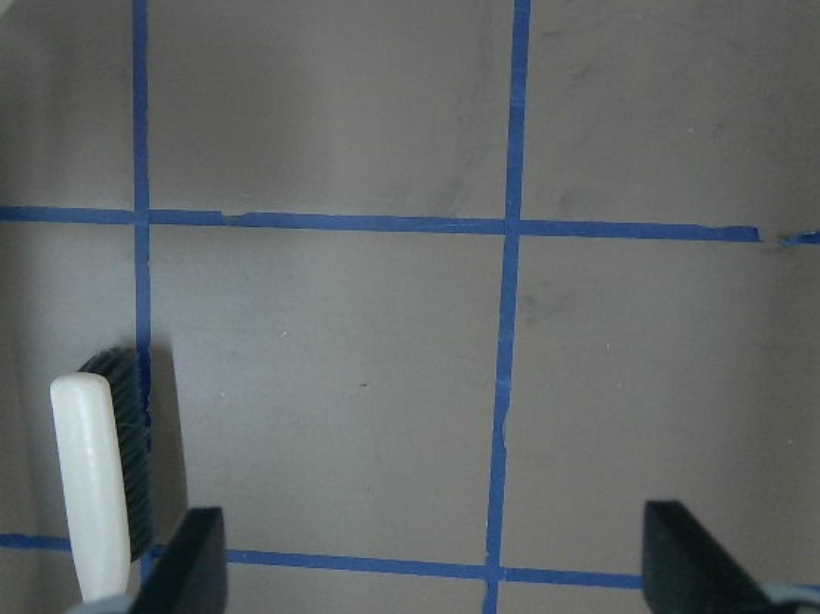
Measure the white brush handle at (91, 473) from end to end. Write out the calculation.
Real span ≈ 14.2 cm
Opposite edges: (78, 372), (107, 594)
Apparent span = √((107 - 78)² + (594 - 372)²) = 224 px
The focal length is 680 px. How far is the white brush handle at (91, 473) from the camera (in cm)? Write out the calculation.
Distance from the camera = focal length × real span / apparent span = 680 × 14.2 / 224 = 43.1 cm
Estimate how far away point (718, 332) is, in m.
0.439
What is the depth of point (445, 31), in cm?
42.7
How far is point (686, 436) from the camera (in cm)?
44.9
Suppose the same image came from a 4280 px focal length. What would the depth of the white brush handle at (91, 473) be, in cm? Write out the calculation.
Distance from the camera = focal length × real span / apparent span = 4280 × 14.2 / 224 = 271.3 cm
